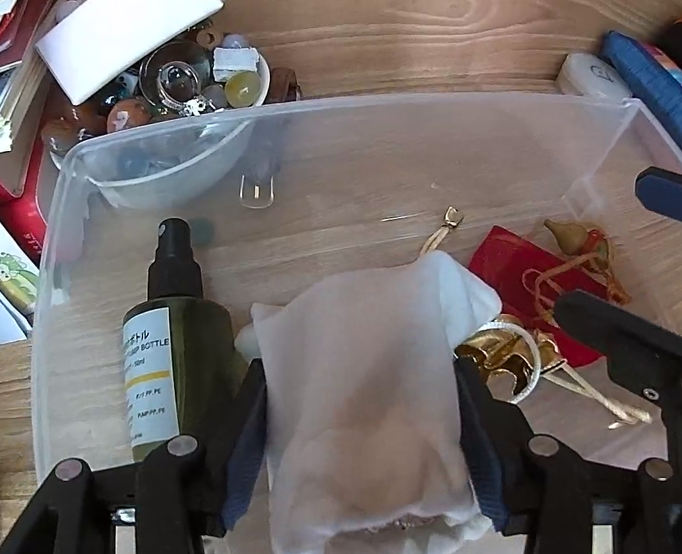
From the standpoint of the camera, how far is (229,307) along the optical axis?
0.168 metres

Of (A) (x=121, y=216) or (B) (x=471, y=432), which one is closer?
(B) (x=471, y=432)

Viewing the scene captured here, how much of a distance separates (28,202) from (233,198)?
0.297ft

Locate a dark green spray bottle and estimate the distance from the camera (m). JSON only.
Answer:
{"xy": [174, 340], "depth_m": 0.116}

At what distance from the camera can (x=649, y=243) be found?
0.678 feet

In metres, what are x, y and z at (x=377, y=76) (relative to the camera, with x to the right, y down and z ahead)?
(0.023, -0.135, 0.248)

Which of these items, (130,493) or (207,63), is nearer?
(130,493)

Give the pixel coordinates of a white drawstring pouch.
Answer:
(365, 432)

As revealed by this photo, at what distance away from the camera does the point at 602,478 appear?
0.210ft

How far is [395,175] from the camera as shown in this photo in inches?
6.86

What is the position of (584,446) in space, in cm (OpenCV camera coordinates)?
(10.8, 7.8, 14.7)

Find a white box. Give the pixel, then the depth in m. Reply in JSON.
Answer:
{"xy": [134, 17], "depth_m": 0.110}

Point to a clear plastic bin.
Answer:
(339,103)

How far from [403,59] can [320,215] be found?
5.44 inches

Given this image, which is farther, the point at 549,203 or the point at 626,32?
the point at 626,32

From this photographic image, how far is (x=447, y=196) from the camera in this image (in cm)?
19.4

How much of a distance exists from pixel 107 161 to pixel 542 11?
0.295 m

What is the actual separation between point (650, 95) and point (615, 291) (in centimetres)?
19.3

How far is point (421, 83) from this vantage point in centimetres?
25.9

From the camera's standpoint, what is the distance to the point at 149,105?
14.1cm

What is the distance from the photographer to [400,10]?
0.208 meters
